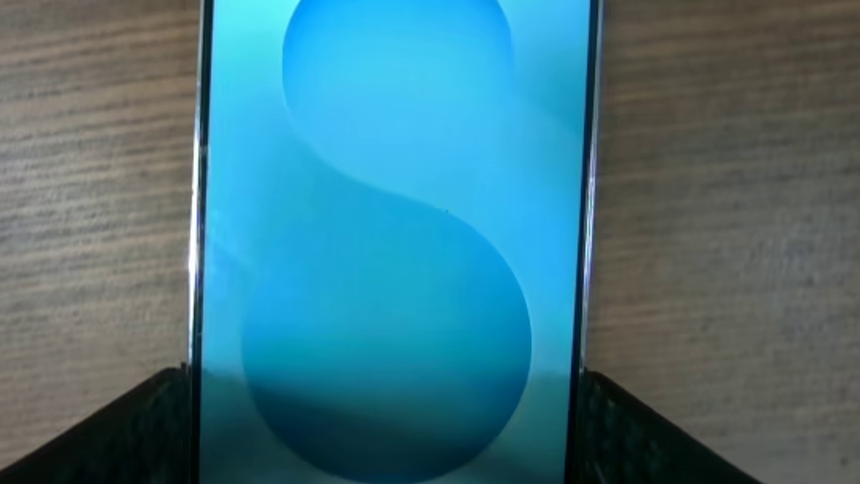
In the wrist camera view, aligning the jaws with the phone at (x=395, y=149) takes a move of 3 mm to the right and 43 mm up.
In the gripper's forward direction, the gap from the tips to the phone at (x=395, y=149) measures 14 mm.
